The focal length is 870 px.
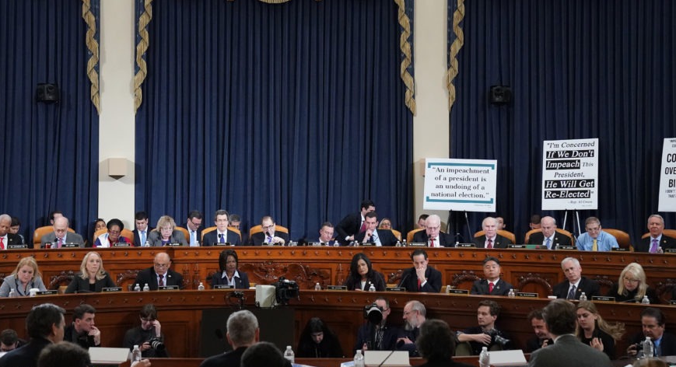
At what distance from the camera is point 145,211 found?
41.3ft

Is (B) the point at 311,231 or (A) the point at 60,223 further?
(B) the point at 311,231

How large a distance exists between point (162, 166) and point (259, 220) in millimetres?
1694

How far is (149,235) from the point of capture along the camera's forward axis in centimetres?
1157

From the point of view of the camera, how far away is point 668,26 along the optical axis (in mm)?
12278

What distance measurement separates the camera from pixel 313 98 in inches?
530

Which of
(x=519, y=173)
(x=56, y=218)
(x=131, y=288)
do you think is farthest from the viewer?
(x=519, y=173)

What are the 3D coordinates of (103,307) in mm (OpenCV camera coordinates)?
(-2229, 1177, 8201)

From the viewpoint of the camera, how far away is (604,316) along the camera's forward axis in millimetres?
7614

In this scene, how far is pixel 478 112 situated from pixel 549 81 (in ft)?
3.65

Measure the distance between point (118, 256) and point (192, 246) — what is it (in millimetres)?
859

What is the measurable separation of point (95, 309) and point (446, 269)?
13.4 feet

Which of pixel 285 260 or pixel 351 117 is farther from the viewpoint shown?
pixel 351 117

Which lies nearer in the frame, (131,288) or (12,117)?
(131,288)

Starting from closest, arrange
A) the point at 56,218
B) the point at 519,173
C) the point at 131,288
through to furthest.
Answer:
the point at 131,288
the point at 56,218
the point at 519,173

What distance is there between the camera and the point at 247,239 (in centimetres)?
1337

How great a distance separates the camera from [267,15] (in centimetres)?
1354

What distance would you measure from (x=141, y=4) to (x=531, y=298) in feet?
25.7

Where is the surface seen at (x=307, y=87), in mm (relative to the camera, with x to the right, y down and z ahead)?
(-469, -1483, 13465)

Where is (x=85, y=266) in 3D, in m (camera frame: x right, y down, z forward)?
(-2.56, 0.84, 8.80)

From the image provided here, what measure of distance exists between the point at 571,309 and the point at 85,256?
5651mm

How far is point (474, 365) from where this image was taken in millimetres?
5829

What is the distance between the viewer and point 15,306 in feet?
25.6
